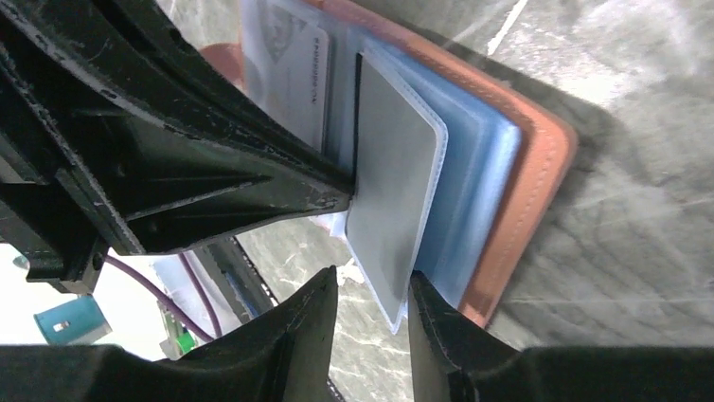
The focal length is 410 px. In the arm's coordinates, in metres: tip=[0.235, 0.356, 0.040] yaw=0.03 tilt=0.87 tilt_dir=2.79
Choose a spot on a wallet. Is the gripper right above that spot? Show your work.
Wallet: at (455, 152)
Where the gripper would land: (388, 267)
Gap right in the image ≈ 0.024 m
Gap up in the image ≈ 0.053 m
Image right, in the arm's axes = (cos(yaw), sin(yaw)) = (cos(0.03), sin(0.03)) = (1.000, 0.030)
Image up, in the arm's axes = (-sin(yaw), cos(yaw)) = (-0.030, 1.000)
Move = gap right × image right + gap up × image up = 0.024 × (1.000, 0.030) + 0.053 × (-0.030, 1.000) = (0.022, 0.054) m
New position = tip + move = (0.235, 0.356) + (0.022, 0.054) = (0.257, 0.410) m
Length of the move = √(0.022² + 0.054²) = 0.058 m
Lined up (within 0.02 m)? 0.058 ≥ 0.02, so no
